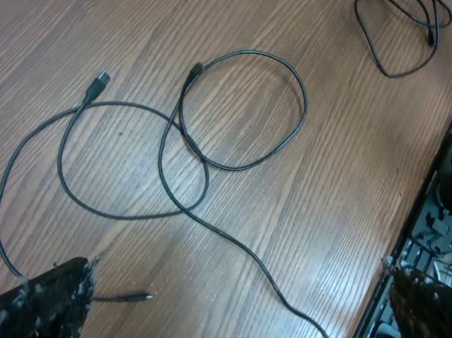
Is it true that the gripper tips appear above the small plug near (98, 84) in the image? no
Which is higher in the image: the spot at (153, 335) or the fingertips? the fingertips
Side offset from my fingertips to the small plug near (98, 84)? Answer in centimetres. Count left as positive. 19.5
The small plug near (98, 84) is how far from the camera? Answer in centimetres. 40.4
